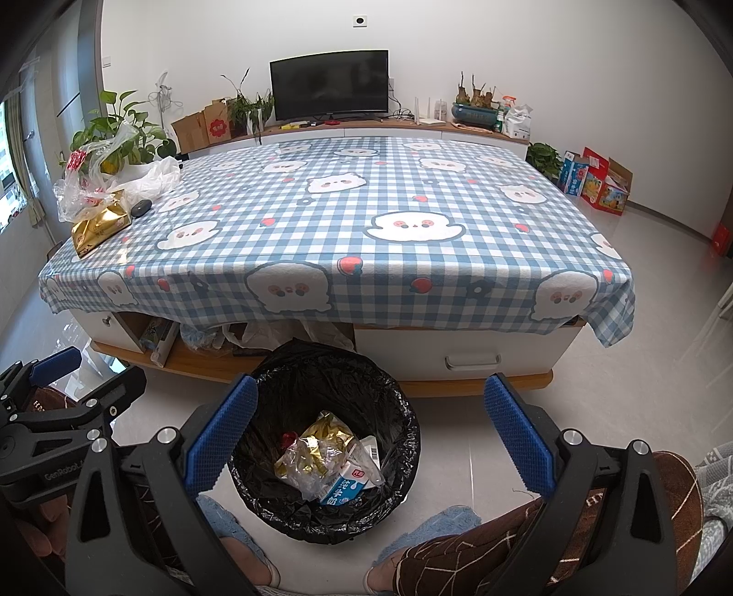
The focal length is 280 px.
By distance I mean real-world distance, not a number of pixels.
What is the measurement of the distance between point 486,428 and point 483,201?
509mm

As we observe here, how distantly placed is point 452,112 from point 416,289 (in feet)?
5.597

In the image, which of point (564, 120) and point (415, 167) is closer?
point (415, 167)

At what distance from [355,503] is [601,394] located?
0.751 metres

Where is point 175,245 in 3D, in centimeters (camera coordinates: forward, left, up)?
(33.8, 29.4, 7.8)

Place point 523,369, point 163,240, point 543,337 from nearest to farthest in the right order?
point 163,240 < point 543,337 < point 523,369

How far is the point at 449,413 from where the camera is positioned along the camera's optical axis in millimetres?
624

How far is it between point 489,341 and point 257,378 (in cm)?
38.4

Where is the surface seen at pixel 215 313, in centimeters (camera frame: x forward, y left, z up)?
(35.0, 22.1, -2.0)

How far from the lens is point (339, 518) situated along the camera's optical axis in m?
0.292

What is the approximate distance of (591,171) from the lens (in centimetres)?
150.0

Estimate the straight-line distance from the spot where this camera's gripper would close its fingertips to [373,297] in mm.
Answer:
193

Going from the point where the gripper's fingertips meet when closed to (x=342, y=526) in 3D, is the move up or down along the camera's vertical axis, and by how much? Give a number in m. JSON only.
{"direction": "down", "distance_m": 0.240}

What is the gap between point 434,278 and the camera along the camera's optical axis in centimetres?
29.5

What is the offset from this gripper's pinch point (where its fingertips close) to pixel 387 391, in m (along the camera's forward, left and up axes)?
(0.276, -0.019, -0.101)

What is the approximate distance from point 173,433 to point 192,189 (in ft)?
2.087

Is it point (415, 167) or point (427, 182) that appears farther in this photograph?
point (415, 167)

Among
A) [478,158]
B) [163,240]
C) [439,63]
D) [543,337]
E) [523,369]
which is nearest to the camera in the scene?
[163,240]

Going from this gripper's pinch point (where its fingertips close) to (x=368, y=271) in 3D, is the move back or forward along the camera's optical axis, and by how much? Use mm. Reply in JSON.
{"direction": "forward", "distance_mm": 166}

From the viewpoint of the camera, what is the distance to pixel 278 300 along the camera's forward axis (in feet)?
1.083

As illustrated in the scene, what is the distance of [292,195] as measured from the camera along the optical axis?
0.428 metres

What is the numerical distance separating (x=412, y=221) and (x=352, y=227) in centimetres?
7.8

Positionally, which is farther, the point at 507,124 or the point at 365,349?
the point at 507,124

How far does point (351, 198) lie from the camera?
0.406 m

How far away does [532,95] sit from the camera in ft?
4.329

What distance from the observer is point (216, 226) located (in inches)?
14.39

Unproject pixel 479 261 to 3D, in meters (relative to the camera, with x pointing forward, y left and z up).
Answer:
(0.295, -0.116, 0.041)
